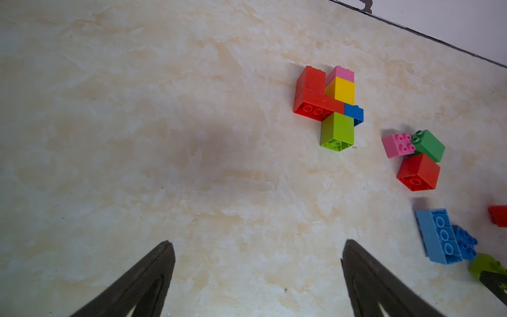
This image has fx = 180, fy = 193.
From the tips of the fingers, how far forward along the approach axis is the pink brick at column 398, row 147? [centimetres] Roughly 18.5 centimetres
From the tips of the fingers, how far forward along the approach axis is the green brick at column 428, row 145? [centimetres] Roughly 18.4 centimetres
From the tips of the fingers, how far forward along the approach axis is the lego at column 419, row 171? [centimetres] Roughly 15.2 centimetres
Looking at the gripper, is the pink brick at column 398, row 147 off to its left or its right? Right
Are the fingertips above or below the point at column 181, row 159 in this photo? Below
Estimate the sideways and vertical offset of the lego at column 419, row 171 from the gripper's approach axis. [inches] 9.3 inches right; 2.0 inches down
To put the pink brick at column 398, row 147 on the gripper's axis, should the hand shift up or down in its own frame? Down
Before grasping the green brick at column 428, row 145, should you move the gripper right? Yes
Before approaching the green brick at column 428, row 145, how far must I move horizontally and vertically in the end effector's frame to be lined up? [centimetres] 26.6 centimetres right; 2.8 centimetres down
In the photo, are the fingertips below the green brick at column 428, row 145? Yes
